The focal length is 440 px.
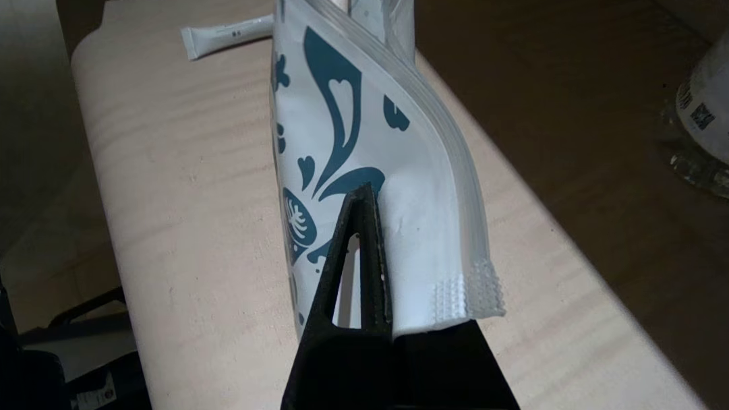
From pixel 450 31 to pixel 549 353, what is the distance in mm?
196

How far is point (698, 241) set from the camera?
0.207 metres

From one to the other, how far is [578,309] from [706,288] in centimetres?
5.7

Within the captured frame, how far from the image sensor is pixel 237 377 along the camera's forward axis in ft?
0.593

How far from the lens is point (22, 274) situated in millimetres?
1040

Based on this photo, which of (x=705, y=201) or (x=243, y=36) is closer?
(x=705, y=201)

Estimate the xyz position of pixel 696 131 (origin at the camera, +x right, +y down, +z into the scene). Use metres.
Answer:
(0.148, -0.033, 0.201)

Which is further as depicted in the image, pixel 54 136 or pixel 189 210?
pixel 54 136

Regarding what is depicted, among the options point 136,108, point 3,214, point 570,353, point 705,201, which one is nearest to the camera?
point 570,353

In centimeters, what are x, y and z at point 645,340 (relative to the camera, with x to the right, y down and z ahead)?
(11.7, 5.7, 18.6)

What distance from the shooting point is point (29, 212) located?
3.702 feet

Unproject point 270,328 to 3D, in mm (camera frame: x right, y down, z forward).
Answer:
(-43, 55, 191)

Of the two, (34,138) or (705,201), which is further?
(34,138)

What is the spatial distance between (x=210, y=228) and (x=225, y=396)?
0.263 ft

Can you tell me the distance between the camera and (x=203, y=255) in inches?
8.20

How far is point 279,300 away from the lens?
0.645 ft

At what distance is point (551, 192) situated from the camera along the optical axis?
0.221 meters

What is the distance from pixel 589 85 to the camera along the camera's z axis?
0.253 m

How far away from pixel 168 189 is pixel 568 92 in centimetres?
22.7

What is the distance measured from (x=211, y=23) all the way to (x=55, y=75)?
1.458 meters

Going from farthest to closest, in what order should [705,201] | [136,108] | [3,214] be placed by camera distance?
1. [3,214]
2. [136,108]
3. [705,201]

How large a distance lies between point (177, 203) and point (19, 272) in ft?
3.750

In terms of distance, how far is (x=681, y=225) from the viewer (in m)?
0.210
